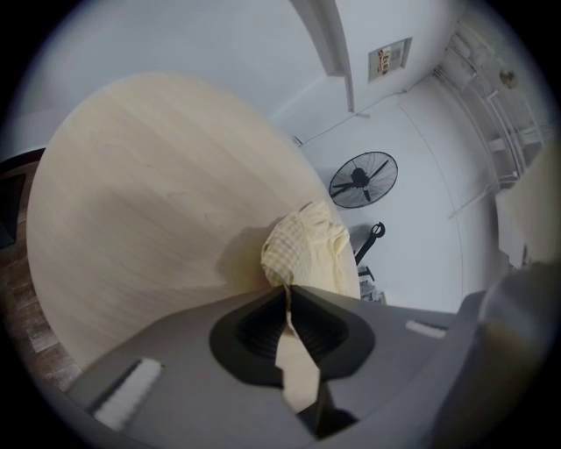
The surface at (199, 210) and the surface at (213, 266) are 5.9 centimeters apart.
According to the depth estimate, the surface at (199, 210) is 12.4 centimeters from the camera.
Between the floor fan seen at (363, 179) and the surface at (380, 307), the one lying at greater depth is the floor fan seen at (363, 179).
